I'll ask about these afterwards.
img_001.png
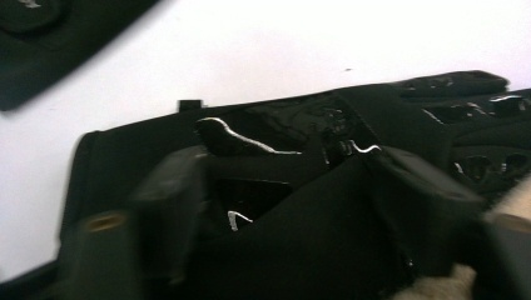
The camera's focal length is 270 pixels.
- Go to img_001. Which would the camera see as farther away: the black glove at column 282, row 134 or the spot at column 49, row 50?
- the spot at column 49, row 50
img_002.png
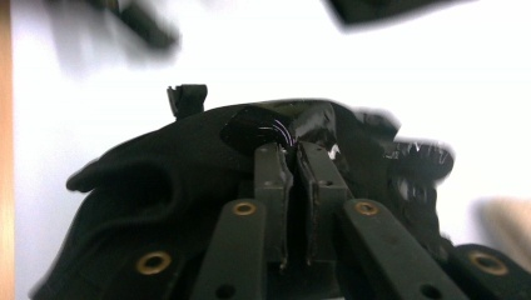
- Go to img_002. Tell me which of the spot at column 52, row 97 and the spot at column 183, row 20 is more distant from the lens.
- the spot at column 183, row 20
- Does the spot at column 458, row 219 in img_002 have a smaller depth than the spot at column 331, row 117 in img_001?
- no
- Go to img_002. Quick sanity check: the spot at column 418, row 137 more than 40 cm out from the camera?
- no
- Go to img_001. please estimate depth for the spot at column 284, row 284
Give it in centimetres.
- around 8.4 cm
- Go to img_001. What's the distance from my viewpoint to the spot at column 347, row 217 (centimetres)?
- around 9.3 cm
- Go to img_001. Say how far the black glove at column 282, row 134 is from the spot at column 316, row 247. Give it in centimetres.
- around 4.3 cm
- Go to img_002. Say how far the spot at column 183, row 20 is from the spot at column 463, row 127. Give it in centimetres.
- around 22.7 cm
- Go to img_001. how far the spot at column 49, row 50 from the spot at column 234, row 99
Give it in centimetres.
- around 9.7 cm
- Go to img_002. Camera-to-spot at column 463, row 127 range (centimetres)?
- around 20.1 cm
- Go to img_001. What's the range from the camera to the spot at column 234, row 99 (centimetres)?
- around 13.3 cm
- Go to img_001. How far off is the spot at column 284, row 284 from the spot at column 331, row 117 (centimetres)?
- around 6.6 cm
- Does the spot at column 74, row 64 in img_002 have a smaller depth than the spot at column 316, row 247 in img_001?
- no
